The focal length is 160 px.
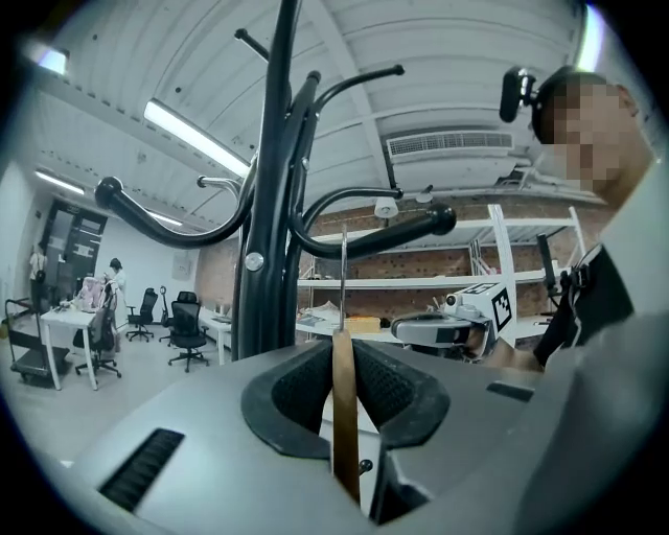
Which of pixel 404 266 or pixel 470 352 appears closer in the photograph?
pixel 470 352

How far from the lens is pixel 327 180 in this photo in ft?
6.82

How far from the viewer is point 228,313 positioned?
257.9 centimetres

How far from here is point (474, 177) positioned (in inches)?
49.68

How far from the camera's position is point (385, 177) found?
1678 mm

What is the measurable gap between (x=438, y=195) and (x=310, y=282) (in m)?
1.81

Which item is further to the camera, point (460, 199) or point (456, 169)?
point (460, 199)

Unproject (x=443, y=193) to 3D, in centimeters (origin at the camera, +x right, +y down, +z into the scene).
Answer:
(128.8, -87.0, 159.0)

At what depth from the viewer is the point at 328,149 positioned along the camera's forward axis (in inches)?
61.20

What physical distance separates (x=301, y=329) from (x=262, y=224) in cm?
142.5

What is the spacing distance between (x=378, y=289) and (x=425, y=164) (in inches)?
56.80

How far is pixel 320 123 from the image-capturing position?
122.0cm

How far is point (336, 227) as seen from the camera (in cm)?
226.1

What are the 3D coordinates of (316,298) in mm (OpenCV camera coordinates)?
(-275, 440, 2110)

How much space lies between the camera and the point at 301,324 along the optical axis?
4.549 feet

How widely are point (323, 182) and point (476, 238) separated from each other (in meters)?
2.02

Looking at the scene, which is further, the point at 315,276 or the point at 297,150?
the point at 315,276

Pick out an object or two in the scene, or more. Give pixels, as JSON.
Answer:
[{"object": "wire hook", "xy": [343, 280]}]
